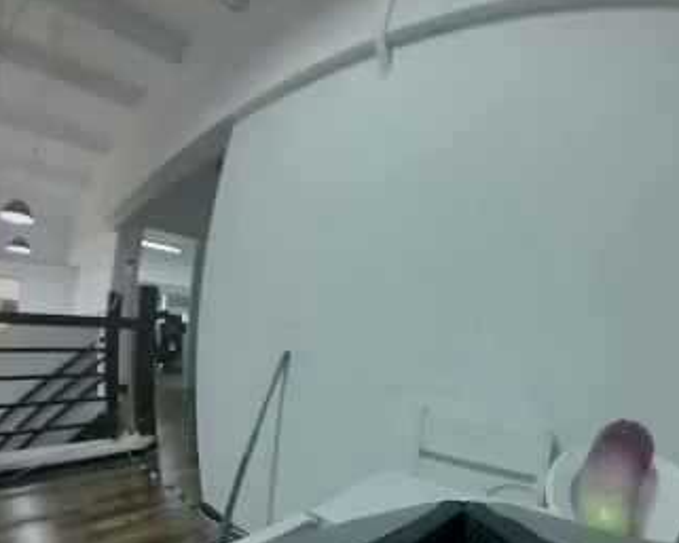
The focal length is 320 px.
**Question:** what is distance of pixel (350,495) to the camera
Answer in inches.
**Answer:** 23.0

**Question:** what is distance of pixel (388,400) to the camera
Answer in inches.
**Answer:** 33.0

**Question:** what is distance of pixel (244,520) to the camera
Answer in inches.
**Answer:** 48.1

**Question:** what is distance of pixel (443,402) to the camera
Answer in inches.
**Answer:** 28.6

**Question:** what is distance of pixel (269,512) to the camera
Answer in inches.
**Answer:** 43.9

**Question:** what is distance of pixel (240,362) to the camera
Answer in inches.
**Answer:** 52.9

